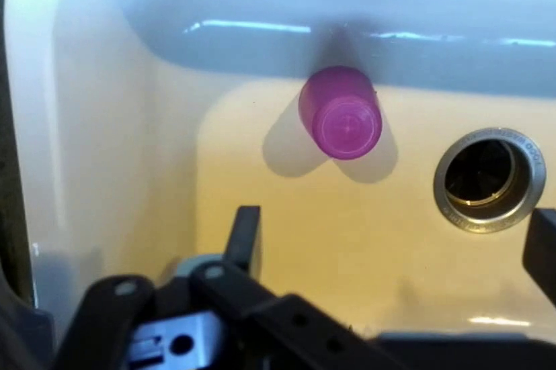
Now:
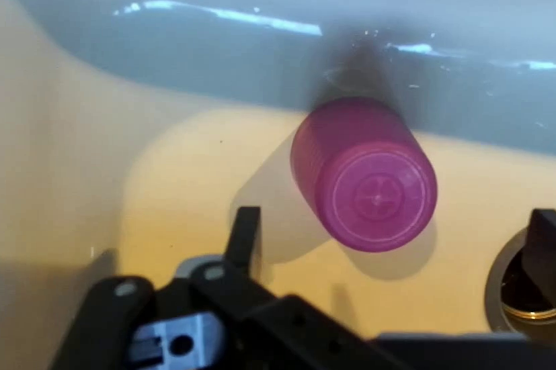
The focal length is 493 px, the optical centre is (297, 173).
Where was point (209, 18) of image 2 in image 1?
[242, 28]
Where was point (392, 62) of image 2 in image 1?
[359, 41]
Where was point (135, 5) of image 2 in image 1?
[197, 24]
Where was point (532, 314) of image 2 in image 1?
[468, 199]
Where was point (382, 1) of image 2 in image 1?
[346, 6]
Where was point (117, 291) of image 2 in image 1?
on the gripper
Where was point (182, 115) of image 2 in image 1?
[229, 88]
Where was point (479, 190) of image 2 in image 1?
[424, 119]
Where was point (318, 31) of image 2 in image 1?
[308, 30]
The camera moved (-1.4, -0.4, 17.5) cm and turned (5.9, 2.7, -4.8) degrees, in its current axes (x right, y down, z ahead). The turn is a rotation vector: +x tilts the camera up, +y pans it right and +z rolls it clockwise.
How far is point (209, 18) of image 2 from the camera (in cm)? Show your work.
Same point in image 1: (242, 28)
Lens distortion: small
Without the rotation = (242, 28) rotated by (-5.9, -2.7, 4.8) degrees = (230, 76)
Shift in y = 76 - 18 = 58 px
Pixels from centre = 76 - 173 = -97 px
Depth = (focal length × move down - pixels from centre × move ahead) / shift = (493 × (-0.4) - (-97) × 17.5) / 58 = (-197.2 - (-1697.5)) / 58 = 1500.3 / 58 = 25.9 cm
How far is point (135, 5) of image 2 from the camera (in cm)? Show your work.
Same point in image 1: (197, 24)
Lens distortion: small
Without the rotation = (197, 24) rotated by (-5.9, -2.7, 4.8) degrees = (186, 68)
Shift in y = 68 - 5 = 63 px
Pixels from centre = 68 - 173 = -105 px
Depth = (focal length × move down - pixels from centre × move ahead) / shift = (493 × (-0.4) - (-105) × 17.5) / 63 = (-197.2 - (-1837.5)) / 63 = 1640.3 / 63 = 26.0 cm
